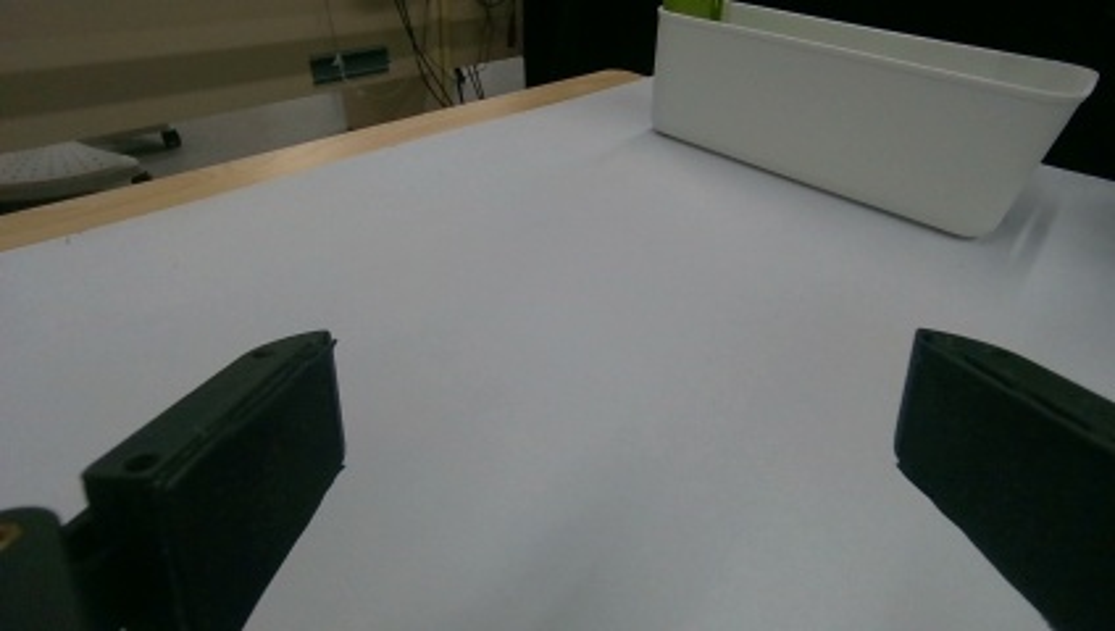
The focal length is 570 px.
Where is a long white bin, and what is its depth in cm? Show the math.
Location: (869, 119)
Endpoints: (653, 82), (1044, 155)
Span in pixels = sqrt((1044 - 653)**2 + (155 - 82)**2) = 398 px
True span ~ 25.9 cm
Distance from the camera = focal length * true span / span in pixels = 570 * 25.9 / 398 = 37.1 cm
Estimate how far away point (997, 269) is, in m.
0.339
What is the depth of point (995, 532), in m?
0.074
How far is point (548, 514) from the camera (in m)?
0.192
